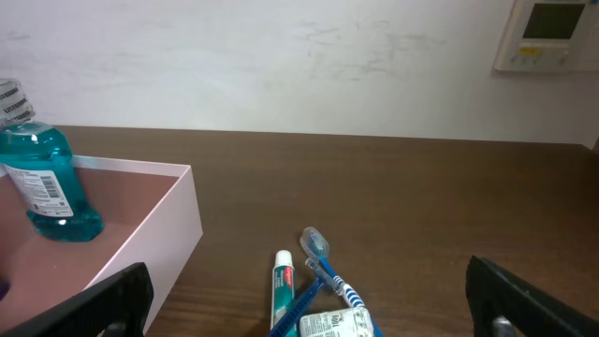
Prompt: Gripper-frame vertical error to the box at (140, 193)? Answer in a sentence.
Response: In the tool frame, the vertical correction needed to align with the box at (140, 193) is 0.094m down.

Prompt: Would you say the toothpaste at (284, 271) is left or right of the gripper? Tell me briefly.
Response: From what I can see, left.

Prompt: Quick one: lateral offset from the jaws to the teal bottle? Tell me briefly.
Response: Around 0.242m to the left.

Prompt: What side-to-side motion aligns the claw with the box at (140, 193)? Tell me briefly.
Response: 0.174m to the left, approximately.

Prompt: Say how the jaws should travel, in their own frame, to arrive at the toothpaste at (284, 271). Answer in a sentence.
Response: It's 0.013m to the left, 0.133m down and 0.143m forward in the gripper's frame.

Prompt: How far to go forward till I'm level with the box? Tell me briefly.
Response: Looks like 0.220m.

